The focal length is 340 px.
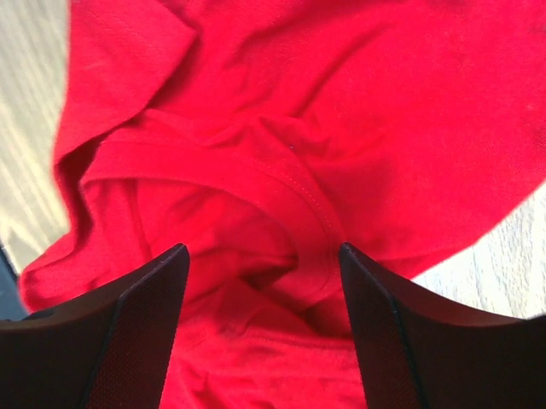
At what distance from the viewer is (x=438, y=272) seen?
181mm

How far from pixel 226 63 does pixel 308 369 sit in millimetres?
147

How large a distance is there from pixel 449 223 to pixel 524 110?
55 mm

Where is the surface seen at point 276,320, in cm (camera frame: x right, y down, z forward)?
(0.1, 5.6, 16.4)

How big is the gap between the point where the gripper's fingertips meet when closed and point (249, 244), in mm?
24

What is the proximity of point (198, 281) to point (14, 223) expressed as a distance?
0.472 ft

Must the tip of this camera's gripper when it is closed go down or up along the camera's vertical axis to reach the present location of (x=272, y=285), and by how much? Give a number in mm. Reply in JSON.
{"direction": "down", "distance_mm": 22}

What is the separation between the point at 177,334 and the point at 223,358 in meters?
0.03

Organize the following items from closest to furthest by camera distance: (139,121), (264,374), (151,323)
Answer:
(151,323) < (139,121) < (264,374)

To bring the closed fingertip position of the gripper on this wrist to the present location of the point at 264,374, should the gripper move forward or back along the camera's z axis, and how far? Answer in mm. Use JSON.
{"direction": "forward", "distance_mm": 24}

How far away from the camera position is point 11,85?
0.19 metres

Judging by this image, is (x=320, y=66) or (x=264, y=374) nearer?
(x=320, y=66)

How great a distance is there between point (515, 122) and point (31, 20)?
0.24 metres

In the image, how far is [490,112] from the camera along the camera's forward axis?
133 mm

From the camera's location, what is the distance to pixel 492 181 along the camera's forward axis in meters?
0.14

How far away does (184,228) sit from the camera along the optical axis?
0.596 feet

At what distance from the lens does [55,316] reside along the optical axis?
0.07m

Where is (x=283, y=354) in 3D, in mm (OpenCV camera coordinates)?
(4, 72, 163)

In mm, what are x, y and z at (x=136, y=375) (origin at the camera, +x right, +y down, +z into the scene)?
(-40, 48, 95)

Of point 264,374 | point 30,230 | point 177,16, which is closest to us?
point 177,16

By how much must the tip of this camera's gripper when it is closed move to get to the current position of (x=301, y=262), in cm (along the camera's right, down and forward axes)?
(1.9, 0.7, 1.0)

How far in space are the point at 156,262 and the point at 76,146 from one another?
0.07 meters

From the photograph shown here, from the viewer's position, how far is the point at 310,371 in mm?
165

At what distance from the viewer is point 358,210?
15.7 centimetres

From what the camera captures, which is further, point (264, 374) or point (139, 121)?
point (264, 374)

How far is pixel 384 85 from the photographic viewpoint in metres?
0.14

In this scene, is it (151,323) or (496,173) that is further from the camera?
(496,173)
